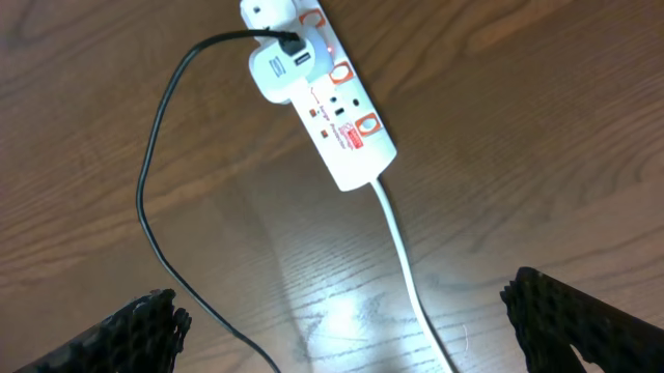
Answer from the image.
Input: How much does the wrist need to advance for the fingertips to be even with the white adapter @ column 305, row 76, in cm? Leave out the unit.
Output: 22.5
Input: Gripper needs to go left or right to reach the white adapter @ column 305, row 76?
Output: left
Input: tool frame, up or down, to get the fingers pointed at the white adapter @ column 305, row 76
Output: up
